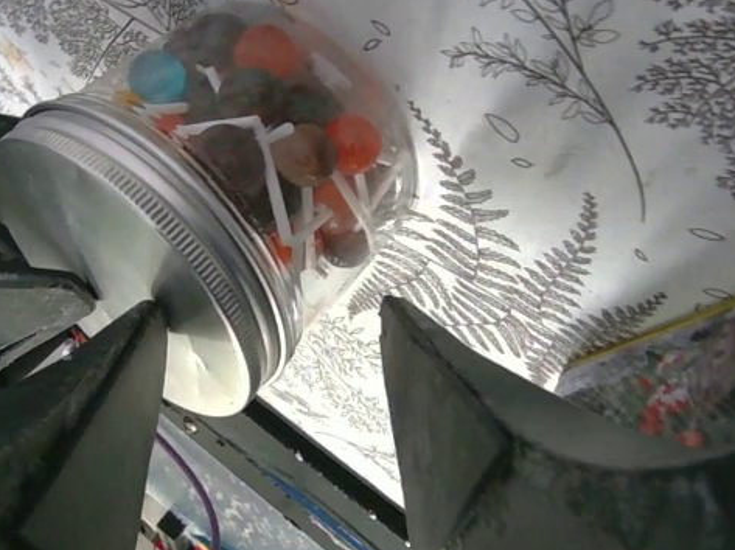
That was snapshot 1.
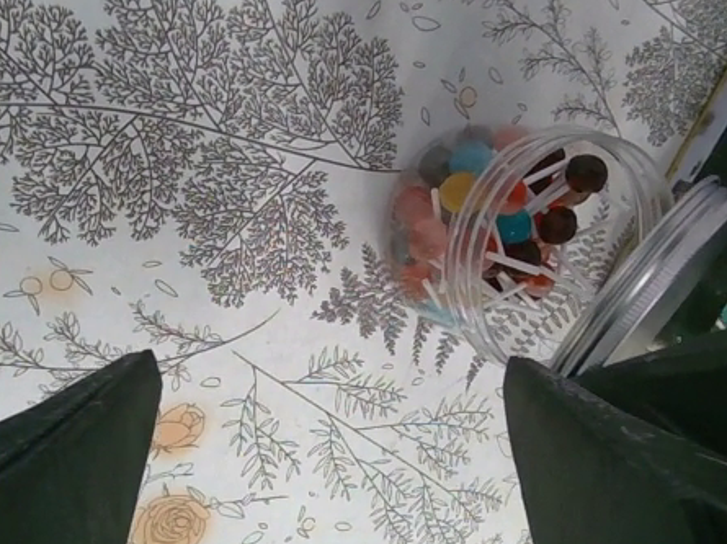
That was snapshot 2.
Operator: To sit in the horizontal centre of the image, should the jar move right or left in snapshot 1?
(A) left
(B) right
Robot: (B)
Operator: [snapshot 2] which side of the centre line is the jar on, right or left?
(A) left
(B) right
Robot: (B)
